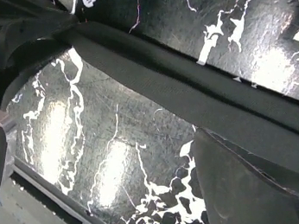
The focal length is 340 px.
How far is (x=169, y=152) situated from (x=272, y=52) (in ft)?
0.389

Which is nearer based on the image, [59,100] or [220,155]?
[220,155]

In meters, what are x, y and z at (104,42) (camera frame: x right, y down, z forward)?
(-0.038, -0.058, 0.277)

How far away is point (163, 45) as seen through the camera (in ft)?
0.849

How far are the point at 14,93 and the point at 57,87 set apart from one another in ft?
0.331

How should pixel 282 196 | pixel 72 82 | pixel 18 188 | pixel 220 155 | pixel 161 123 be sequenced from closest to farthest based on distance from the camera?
pixel 282 196 < pixel 220 155 < pixel 161 123 < pixel 72 82 < pixel 18 188

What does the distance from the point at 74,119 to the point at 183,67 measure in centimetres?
13.5

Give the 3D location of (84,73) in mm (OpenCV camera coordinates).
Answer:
(-61, -35, 308)

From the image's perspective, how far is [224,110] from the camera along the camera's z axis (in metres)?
0.256

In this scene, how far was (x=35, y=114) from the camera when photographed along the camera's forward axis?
0.367 m

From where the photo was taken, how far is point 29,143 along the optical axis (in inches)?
15.39

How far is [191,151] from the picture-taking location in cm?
28.5

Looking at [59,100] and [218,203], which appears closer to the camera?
[218,203]

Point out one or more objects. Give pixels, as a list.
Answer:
- tie [186,82]

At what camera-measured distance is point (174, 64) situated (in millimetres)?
260

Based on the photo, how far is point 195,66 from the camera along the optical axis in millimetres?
253

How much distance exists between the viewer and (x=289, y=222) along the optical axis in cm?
8.0

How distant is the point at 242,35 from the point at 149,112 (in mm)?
99
